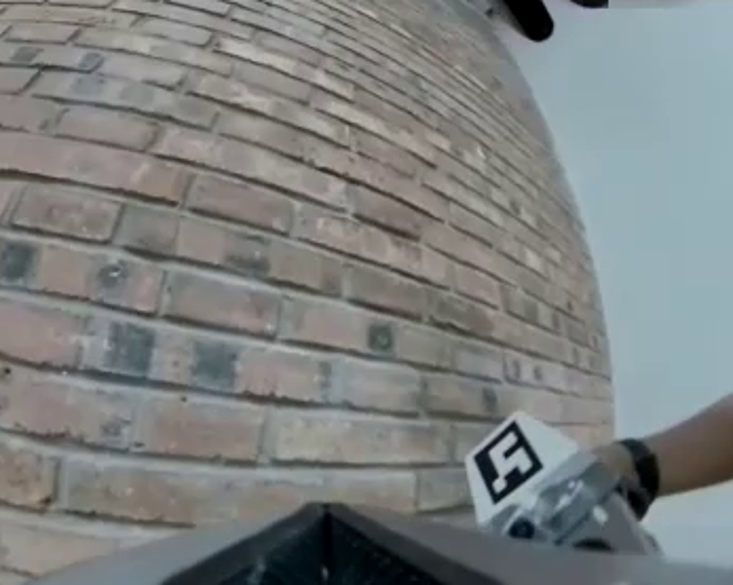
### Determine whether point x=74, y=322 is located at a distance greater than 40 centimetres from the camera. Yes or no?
no

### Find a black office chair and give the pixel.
not visible

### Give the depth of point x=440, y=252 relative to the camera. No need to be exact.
approximately 47 centimetres

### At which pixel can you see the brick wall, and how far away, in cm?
x=110, y=233, 24 centimetres

